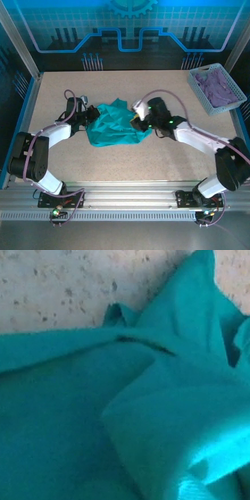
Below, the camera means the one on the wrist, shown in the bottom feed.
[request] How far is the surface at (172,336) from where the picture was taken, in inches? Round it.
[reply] ~8 inches
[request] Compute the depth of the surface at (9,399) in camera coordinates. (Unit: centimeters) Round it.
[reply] ~16 centimeters
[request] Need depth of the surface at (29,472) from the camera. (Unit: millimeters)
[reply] ~155 millimeters
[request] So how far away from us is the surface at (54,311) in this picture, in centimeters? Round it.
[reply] ~19 centimeters
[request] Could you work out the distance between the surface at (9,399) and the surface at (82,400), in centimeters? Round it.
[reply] ~3 centimeters
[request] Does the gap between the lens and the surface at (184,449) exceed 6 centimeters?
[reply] yes
